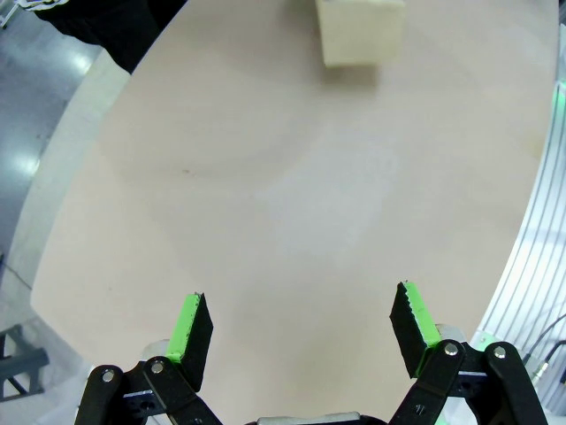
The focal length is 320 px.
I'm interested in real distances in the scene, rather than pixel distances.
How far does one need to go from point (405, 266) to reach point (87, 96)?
1816 mm

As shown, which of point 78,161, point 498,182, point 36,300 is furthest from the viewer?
point 78,161

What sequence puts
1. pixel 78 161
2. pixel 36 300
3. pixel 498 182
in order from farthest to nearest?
pixel 78 161, pixel 36 300, pixel 498 182

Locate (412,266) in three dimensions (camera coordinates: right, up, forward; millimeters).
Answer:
(157, -59, 364)

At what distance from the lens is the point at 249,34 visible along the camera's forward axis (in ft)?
1.36

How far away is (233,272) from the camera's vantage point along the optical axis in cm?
38.2

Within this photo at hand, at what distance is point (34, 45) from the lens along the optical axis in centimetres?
156.1

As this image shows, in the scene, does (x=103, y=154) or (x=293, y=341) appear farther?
(x=103, y=154)

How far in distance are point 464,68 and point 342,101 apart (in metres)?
0.20

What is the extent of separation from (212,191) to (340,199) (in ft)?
0.52

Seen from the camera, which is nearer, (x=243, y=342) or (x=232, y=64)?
(x=243, y=342)

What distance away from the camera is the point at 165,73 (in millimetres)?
420

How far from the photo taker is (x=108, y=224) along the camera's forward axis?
1.326 ft

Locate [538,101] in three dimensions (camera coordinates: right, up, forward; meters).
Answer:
(0.404, 0.183, 0.369)

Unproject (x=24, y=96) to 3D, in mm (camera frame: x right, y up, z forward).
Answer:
(-1720, 805, 1524)

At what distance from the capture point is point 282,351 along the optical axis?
36.7 cm

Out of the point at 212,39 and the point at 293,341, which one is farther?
the point at 212,39

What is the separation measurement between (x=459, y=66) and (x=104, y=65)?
1784 mm

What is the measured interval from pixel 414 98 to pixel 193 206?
32.3 cm

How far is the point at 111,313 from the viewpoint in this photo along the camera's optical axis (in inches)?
15.40

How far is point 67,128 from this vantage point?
4.806ft

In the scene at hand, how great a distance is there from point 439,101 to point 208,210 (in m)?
0.34

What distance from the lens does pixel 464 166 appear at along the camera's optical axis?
1.215 ft
